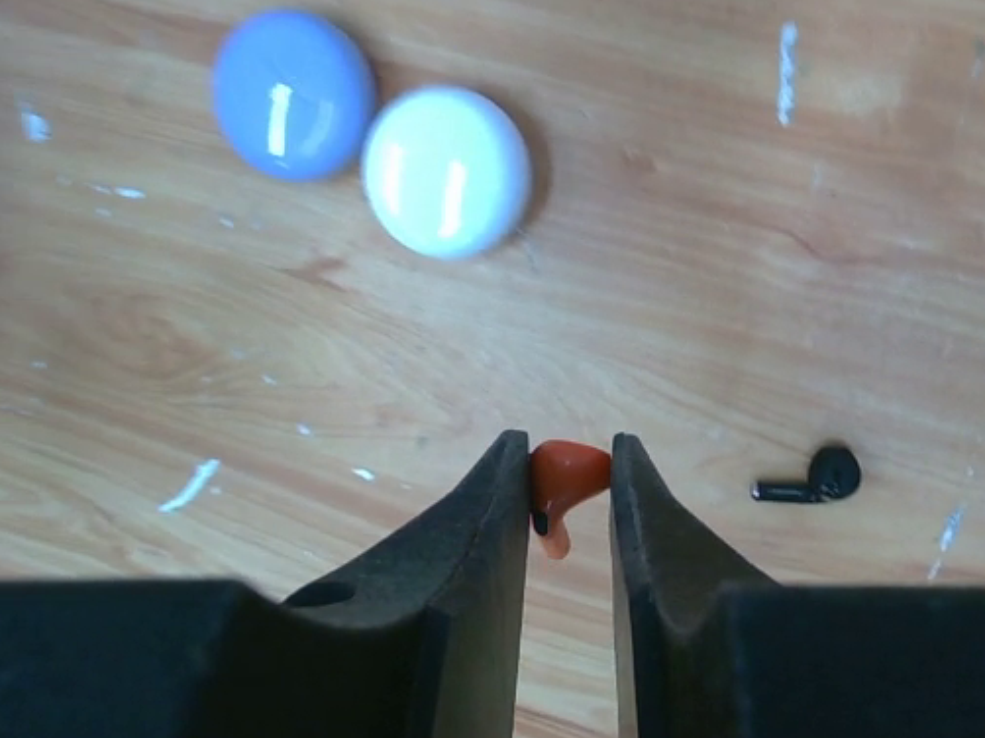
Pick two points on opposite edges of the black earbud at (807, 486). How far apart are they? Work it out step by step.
Actual size: about 2.6 cm
Endpoints: (780, 501), (856, 461)
Size in the image = sqrt((856 - 780)^2 + (501 - 461)^2) = 86 px
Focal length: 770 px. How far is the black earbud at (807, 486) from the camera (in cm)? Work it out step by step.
Distance from the camera = focal length * actual size / size in the image = 770 * 2.6 / 86 = 23.3 cm
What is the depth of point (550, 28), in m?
0.224
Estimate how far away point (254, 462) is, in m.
0.272
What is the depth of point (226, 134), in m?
0.230
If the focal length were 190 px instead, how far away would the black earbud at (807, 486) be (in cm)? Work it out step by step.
Distance from the camera = focal length * actual size / size in the image = 190 * 2.6 / 86 = 5.7 cm
